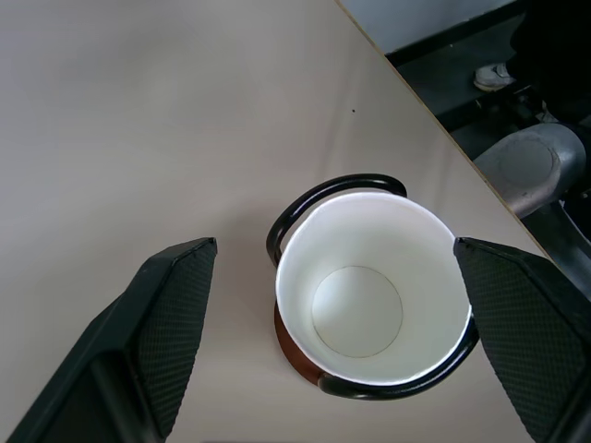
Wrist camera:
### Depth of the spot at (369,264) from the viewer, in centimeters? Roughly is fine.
Around 25 centimeters.

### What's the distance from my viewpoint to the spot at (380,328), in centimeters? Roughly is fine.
Around 24 centimeters.

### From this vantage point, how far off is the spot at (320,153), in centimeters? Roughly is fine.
Around 30 centimeters.

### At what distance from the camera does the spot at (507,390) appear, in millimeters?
Around 79 millimeters.

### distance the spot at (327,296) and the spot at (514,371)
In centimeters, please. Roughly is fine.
Around 18 centimeters.

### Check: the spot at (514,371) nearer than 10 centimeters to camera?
Yes.

